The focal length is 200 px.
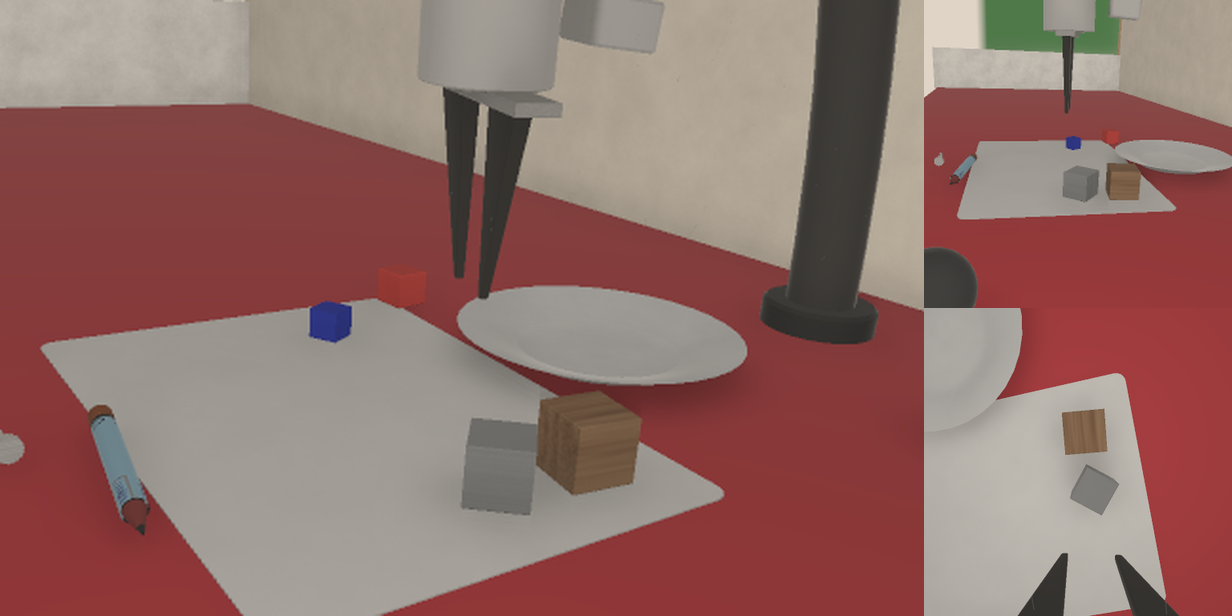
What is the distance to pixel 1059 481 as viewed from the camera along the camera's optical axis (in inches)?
8.73

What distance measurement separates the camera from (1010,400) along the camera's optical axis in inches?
8.52

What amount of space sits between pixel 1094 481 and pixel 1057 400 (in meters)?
0.098

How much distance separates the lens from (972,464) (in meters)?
0.222

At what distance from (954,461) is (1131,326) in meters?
0.241

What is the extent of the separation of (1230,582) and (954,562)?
0.315 m

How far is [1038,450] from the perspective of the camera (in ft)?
0.721

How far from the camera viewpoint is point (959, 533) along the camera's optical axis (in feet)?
0.748

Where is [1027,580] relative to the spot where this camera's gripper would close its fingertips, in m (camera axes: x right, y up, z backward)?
(-0.067, -0.083, -0.117)

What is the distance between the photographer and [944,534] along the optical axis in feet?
0.749

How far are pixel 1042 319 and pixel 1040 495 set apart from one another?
0.189 metres

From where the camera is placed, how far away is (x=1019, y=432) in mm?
219

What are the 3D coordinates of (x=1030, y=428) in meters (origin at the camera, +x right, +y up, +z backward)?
(-0.052, 0.037, -0.218)

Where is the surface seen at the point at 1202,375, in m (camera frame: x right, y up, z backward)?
(0.129, 0.090, -0.212)

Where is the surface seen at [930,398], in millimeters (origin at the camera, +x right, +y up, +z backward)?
(-158, 68, -211)

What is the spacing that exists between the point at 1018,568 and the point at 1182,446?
23.0cm

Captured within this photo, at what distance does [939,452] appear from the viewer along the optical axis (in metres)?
0.222

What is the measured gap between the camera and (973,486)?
22.4 cm

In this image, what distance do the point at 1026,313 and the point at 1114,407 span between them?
0.450 ft
